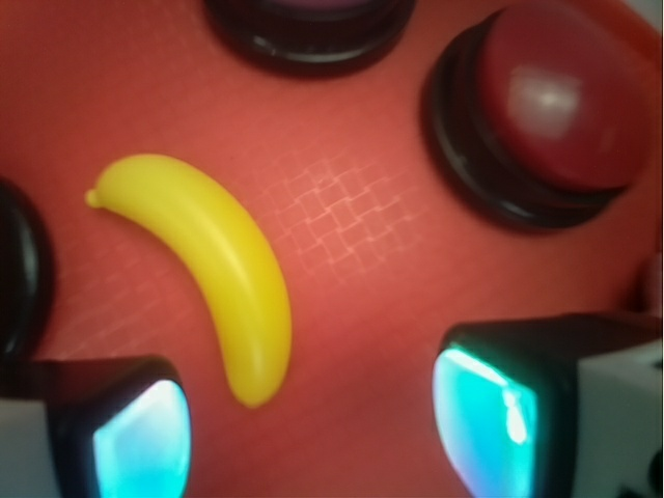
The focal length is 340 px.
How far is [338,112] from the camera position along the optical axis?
0.418ft

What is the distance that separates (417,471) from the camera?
0.375 feet

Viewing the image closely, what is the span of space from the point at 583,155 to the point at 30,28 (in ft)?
0.689

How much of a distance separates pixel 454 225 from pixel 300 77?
0.265ft

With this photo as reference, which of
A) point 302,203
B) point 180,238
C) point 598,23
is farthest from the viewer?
point 598,23

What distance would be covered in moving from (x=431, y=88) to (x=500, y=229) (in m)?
0.059

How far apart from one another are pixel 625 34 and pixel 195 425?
0.263 meters

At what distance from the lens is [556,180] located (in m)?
0.103

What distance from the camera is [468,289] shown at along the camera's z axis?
12.4 cm

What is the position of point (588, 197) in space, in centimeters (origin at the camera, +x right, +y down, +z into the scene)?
(9.1, -1.9, 10.8)

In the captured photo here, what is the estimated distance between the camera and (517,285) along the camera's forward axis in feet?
0.412

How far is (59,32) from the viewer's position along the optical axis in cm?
12.3

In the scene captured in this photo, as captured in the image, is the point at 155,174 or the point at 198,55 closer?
the point at 155,174

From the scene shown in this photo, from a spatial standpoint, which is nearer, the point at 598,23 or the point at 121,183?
the point at 121,183

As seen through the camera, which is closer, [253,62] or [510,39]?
[510,39]

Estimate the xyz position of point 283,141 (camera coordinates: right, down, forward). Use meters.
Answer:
(-0.012, -0.041, 0.124)

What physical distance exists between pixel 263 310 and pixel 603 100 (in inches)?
4.98

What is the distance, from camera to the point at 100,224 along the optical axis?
116mm

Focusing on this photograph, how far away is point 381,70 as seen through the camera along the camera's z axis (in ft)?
0.430

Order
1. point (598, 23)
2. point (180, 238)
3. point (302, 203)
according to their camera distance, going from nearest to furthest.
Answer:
1. point (180, 238)
2. point (302, 203)
3. point (598, 23)

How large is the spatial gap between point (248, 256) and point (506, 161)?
0.086 metres

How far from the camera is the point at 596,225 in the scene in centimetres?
13.2

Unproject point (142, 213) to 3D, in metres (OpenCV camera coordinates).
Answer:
(-0.052, -0.012, 0.102)
